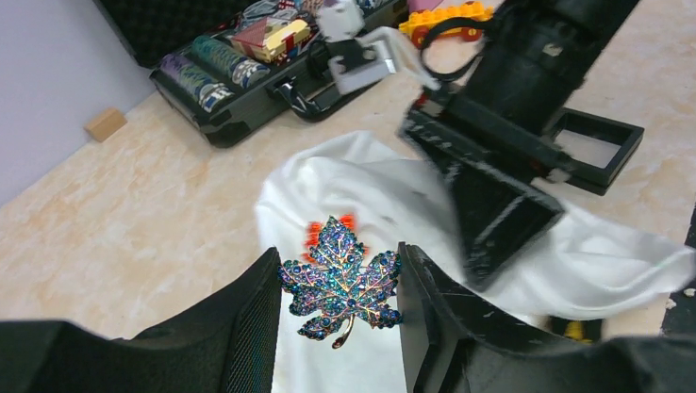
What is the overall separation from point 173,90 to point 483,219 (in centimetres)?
45.2

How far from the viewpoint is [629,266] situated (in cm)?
26.6

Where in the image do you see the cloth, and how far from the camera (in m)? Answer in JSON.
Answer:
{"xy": [382, 184], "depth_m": 0.333}

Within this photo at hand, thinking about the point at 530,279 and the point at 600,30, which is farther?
the point at 530,279

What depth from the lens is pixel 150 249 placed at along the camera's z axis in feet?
1.368

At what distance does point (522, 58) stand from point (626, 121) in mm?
228

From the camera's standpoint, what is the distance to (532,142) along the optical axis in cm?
21.8

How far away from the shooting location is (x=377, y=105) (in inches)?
19.19

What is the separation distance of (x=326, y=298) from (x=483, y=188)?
0.452 feet

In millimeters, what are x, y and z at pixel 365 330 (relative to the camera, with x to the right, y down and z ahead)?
(13, 99, 300)

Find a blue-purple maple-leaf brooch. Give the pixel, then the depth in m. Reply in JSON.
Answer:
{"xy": [342, 283], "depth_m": 0.133}

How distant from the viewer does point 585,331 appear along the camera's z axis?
0.260 m

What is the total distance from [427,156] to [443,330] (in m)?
0.157

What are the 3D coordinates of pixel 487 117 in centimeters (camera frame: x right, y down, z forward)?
(7.5, -4.3, 22.0)

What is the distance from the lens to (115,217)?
0.468 meters

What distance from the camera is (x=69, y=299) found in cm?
39.6

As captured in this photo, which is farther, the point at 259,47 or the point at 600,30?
the point at 259,47

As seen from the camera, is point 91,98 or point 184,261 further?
point 91,98

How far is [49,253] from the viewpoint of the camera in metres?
0.451
